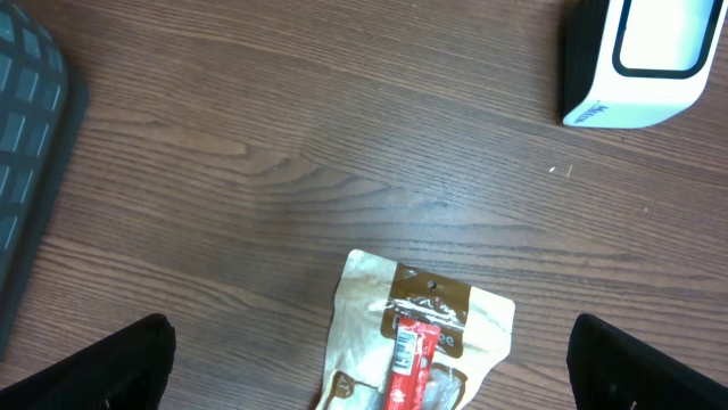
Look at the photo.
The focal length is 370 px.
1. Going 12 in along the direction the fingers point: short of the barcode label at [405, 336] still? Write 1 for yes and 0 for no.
0
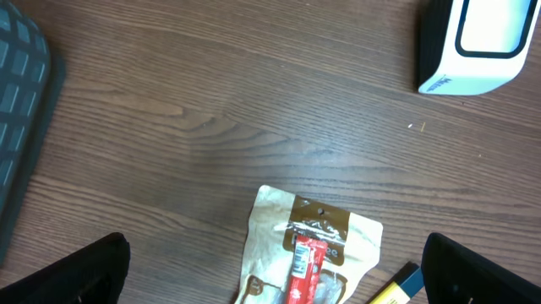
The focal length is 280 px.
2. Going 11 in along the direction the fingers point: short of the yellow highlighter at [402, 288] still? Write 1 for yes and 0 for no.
0
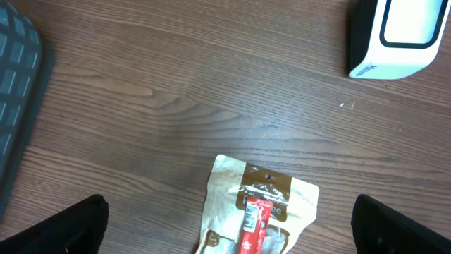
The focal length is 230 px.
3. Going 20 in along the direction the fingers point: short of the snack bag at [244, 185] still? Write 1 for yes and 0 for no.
0
